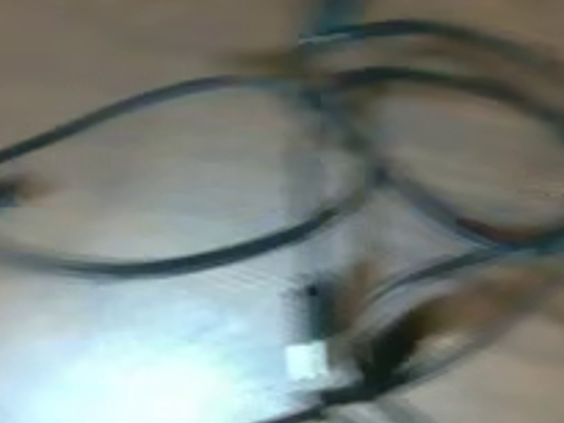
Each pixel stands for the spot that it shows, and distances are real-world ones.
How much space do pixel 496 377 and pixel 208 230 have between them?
0.368 feet

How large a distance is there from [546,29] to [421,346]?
0.328 feet

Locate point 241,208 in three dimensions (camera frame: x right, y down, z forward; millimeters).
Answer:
(-12, -1, 302)

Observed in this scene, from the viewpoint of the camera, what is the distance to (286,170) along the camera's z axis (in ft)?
0.944

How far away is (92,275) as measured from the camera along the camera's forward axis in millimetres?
353

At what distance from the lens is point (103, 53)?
0.330m

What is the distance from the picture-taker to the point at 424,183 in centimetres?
25.7

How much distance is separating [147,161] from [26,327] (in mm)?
105

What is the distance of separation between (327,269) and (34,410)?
0.556 ft

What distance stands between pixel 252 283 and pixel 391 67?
90 millimetres

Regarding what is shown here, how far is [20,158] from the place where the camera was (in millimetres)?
368

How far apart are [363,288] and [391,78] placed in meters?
0.065

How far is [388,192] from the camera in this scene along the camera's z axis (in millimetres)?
266

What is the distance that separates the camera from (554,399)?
24.2 cm

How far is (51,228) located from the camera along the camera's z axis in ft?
1.193

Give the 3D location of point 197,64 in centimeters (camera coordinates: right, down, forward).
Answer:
(-2.7, -4.8, 30.4)

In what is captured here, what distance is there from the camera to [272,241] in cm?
29.6

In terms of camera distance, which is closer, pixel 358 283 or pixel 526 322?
pixel 526 322

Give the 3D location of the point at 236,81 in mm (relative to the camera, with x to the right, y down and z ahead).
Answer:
(-13, -42, 295)
